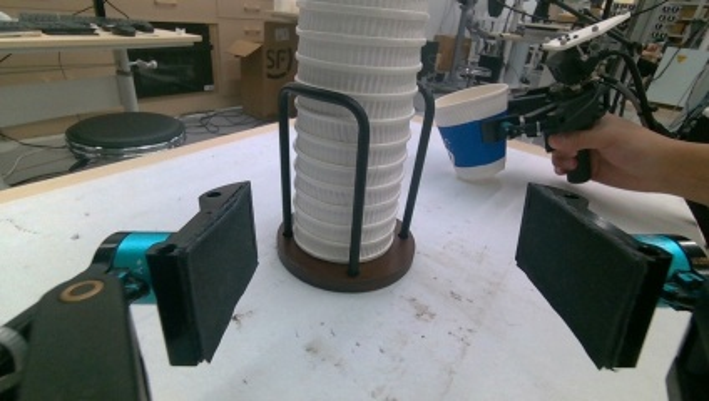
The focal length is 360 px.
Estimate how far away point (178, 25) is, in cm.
234.1
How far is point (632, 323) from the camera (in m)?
0.068
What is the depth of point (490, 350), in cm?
21.3
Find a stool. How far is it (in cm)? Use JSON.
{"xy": [129, 134], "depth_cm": 104.3}
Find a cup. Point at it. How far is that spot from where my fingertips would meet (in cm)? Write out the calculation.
Where the fingertips would meet: at (385, 224), depth ≈ 11.4 cm
Cup: at (474, 104), depth ≈ 38.2 cm
Forward = object depth − fingertip depth = 38.2 − 11.4 = 26.8 cm
Right of the fingertips ≈ 11.6 cm
Down from the fingertips ≈ -10.9 cm
Total distance = √(forward² + right² + down²) = √(26.8² + 11.6² + (-10.9)²) = 31.2 cm
